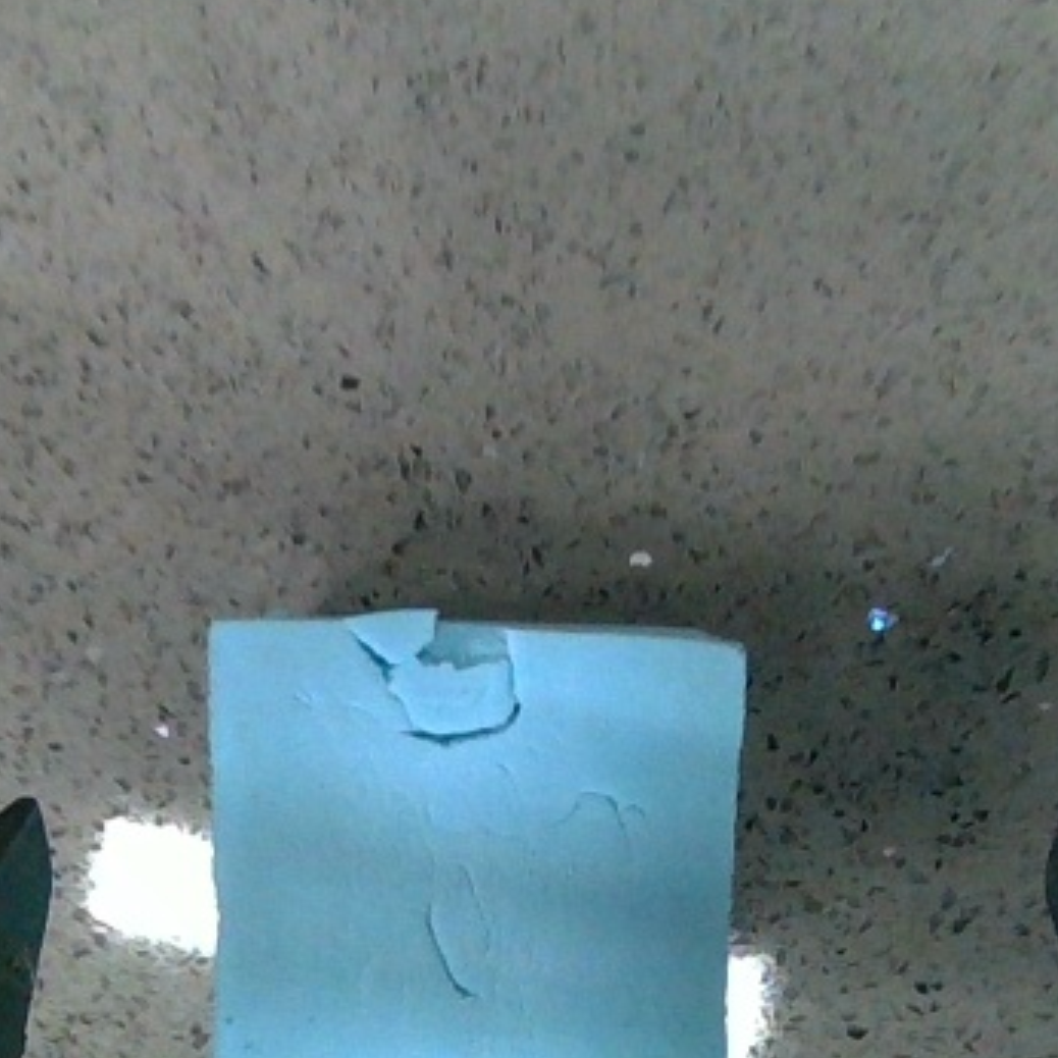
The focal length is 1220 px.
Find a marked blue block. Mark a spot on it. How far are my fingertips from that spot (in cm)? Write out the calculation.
Where the fingertips would meet: pixel (519, 832), depth: about 10.0 cm
Marked blue block: pixel (472, 821), depth: about 13.2 cm
Ahead = object depth - fingertip depth = 13.2 - 10.0 = 3.2 cm
Right of the fingertips: about -0.3 cm
Down from the fingertips: about 0.6 cm
Distance = sqrt(ahead^2 + right^2 + down^2) = sqrt(3.2^2 + (-0.3)^2 + 0.6^2) = 3.3 cm
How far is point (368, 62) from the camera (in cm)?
19.8
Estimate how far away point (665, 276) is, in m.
0.192
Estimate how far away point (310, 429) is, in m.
0.197
